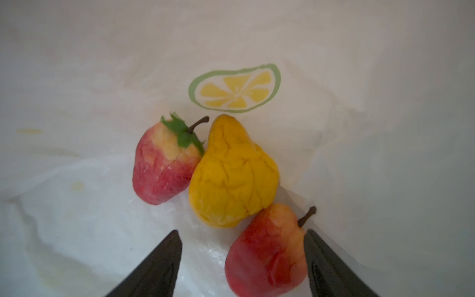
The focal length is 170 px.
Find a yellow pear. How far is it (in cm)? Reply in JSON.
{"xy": [235, 160], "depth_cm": 11.7}
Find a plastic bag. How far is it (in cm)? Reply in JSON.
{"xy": [363, 127], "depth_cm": 18.4}
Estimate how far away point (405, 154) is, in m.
0.176
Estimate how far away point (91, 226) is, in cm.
14.8
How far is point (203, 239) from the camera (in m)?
0.149
